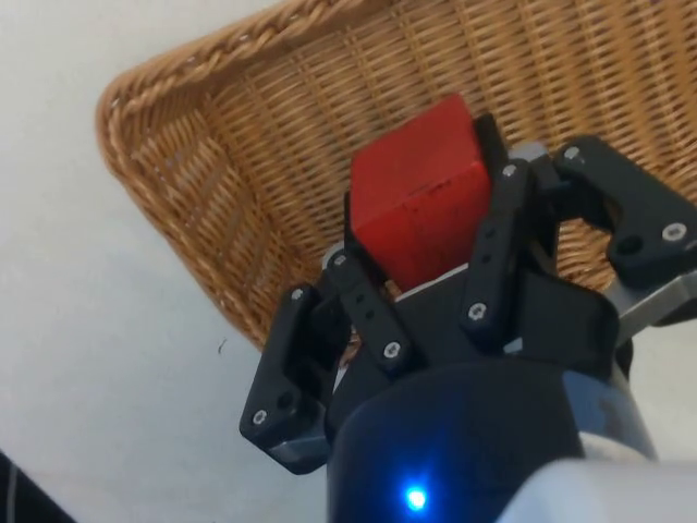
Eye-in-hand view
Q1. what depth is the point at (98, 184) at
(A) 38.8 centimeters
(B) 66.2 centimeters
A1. (A)

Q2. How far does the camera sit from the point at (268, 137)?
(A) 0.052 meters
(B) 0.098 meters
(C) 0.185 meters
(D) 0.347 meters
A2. (D)

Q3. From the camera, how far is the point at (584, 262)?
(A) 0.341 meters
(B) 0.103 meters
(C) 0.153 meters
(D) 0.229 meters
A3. (A)

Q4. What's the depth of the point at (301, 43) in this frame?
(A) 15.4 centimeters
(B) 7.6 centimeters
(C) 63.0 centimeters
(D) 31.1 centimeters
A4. (D)

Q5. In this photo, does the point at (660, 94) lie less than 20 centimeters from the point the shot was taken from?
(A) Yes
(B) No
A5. (B)

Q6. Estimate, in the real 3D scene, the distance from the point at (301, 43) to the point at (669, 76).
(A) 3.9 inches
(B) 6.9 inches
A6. (B)

